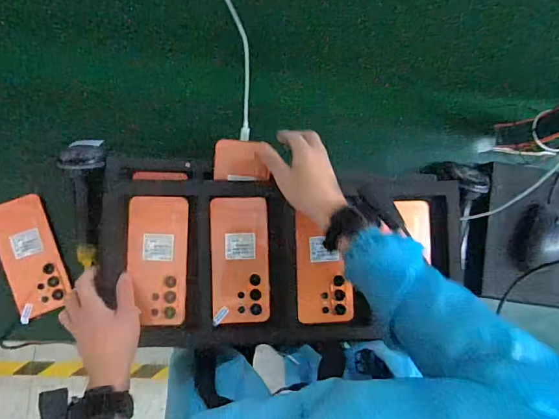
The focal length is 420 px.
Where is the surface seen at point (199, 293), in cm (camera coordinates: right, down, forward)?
(-10.7, 11.3, 56.9)

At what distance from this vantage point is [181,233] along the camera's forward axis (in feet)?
1.86

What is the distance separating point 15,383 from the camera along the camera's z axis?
123.3 centimetres

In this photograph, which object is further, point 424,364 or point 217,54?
point 217,54

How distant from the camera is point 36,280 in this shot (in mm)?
604

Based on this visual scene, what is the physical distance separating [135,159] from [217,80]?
159 mm

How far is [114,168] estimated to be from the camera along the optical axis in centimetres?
58.4

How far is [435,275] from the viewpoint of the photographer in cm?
41.5

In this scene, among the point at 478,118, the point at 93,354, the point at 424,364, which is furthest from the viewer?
the point at 478,118

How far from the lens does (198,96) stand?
587 millimetres

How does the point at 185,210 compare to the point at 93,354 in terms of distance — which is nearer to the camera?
the point at 93,354

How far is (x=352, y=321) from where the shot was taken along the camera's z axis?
1.906 ft

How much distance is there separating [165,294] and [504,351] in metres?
0.39

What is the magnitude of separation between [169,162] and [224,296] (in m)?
0.20

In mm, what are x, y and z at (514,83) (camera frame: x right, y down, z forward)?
(358, -192, 648)

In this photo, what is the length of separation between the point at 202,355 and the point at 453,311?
323 millimetres

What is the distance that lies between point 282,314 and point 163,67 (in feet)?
1.24

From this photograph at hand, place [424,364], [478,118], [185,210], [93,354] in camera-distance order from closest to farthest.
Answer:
[424,364] < [93,354] < [185,210] < [478,118]

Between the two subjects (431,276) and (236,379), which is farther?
(236,379)

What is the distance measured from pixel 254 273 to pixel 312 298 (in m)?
0.09

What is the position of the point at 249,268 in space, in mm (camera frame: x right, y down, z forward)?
(-41, 81, 578)

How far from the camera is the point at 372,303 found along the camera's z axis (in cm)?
45.3

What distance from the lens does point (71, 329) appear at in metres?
0.51
